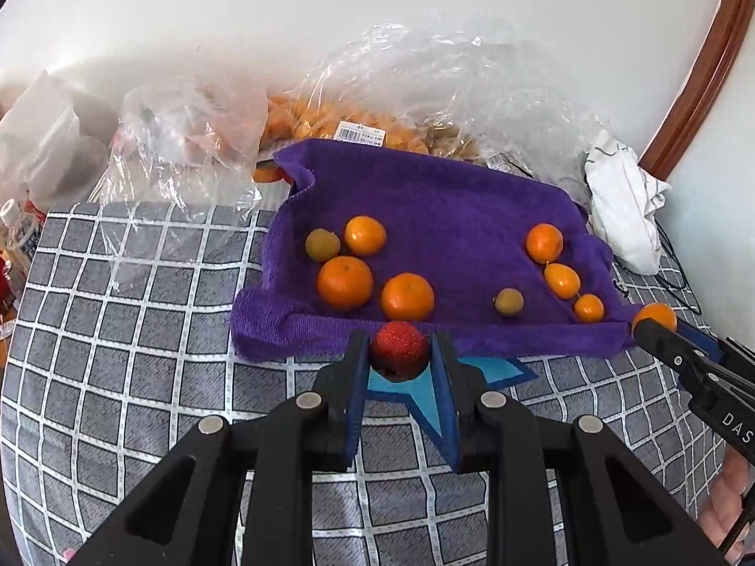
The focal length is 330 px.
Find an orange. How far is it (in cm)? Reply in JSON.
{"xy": [656, 315], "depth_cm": 15.2}
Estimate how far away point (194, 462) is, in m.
0.052
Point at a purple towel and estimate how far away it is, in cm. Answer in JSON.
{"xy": [447, 207], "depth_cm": 34.5}
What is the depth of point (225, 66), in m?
0.340
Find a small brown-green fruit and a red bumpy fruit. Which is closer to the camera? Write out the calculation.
Small brown-green fruit: pixel (323, 244), depth ≈ 24.8 cm
Red bumpy fruit: pixel (400, 348), depth ≈ 11.0 cm
Depths: 11.0 < 24.8
Closer: red bumpy fruit
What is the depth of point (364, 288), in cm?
22.9
